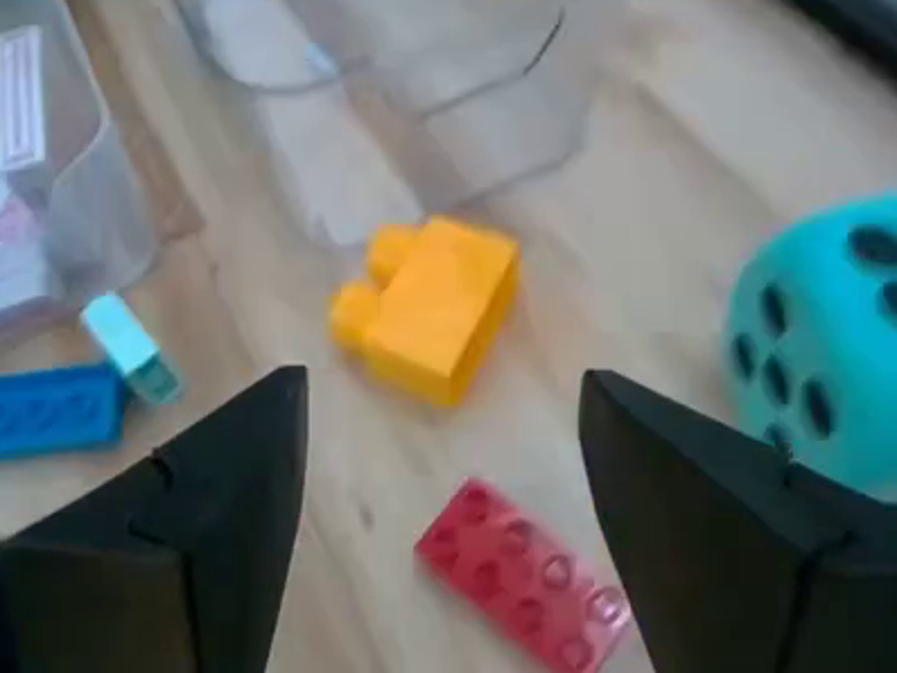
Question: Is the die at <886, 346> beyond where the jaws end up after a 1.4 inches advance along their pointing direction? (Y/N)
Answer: Y.

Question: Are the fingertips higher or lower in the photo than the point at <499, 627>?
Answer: In the photo, the fingertips appear higher than the point at <499, 627>.

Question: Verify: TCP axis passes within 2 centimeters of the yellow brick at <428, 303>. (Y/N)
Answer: N.

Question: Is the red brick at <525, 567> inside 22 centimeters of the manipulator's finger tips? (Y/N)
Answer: Y.

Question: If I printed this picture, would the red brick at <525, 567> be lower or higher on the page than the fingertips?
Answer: In the picture, the red brick at <525, 567> appears lower than the fingertips.

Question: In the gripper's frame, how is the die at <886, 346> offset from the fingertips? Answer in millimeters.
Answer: It's 124 millimeters right, 31 millimeters down and 78 millimeters forward in the gripper's frame.

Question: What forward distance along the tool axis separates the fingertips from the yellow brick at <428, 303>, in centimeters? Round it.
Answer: Roughly 16 centimeters ahead of the tips.

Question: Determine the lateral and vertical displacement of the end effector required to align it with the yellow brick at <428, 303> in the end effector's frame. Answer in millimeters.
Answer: You'd move 8 millimeters right and 53 millimeters down.

